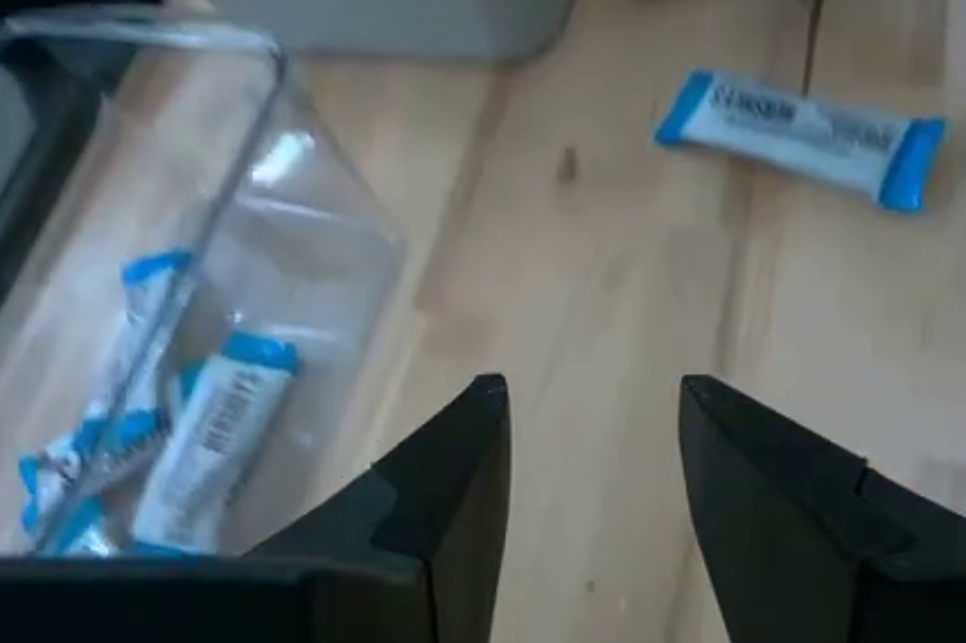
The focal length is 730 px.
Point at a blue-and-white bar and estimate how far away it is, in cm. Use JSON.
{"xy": [802, 136], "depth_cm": 25.0}
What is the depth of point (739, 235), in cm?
25.4
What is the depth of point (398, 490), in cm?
6.9
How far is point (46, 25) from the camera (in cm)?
26.4
